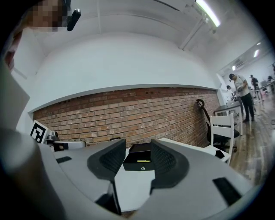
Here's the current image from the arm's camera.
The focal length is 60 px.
distance point (169, 129) and the box at (138, 164) -> 66.7 centimeters
What's nearer the camera in this picture, point (135, 73) or the box at (138, 164)? -> the box at (138, 164)
Depth of point (153, 90) from the viewer? -> 89.2 centimeters
Point (163, 72) to point (135, 73), how far? -> 42.0 centimeters
How far from point (133, 110) is point (162, 67)? -> 77.7 centimeters
In this picture, how far from the camera is point (160, 106)? -> 85.5 centimeters
From the camera, how far is point (162, 67)? -> 86.2 centimeters
